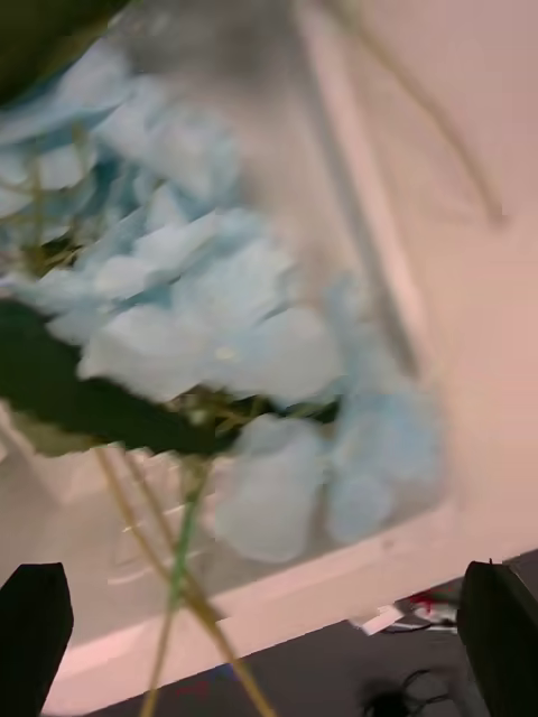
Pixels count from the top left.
camera to the spot at (453,30) distance pls
1) 0.222 m
2) 0.104 m
1
Identify whichever of the spot at (317,230) and the spot at (498,596) lies farther from the camera.
1) the spot at (317,230)
2) the spot at (498,596)
1
From where this photo was taken, how far away is the spot at (96,95)?
1) 0.249 m
2) 0.356 m
3) 0.174 m
4) 0.122 m
3
the depth at the spot at (360,57)?
1) 0.970 m
2) 0.224 m
3) 0.466 m
2
How far away does the spot at (429,583) sit from the point where this was shot?
1) 0.248 m
2) 0.355 m
3) 0.173 m
4) 0.509 m
2
From where this photo was taken, how far away is the spot at (22,448)?
1) 0.267 m
2) 0.161 m
3) 0.097 m
4) 0.058 m
1
